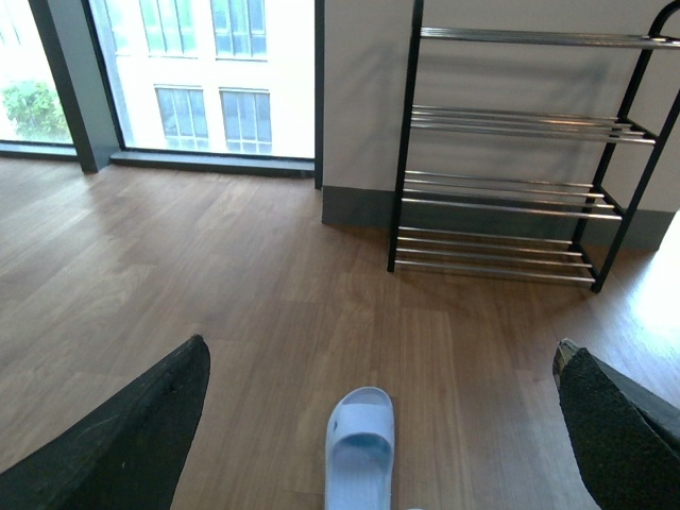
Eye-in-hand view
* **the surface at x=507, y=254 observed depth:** 107.6 cm.
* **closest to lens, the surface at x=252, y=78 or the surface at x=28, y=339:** The surface at x=28, y=339.
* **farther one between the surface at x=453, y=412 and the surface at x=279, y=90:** The surface at x=279, y=90.
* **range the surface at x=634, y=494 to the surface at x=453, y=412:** 64.9 cm.
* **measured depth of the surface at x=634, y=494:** 7.4 cm.
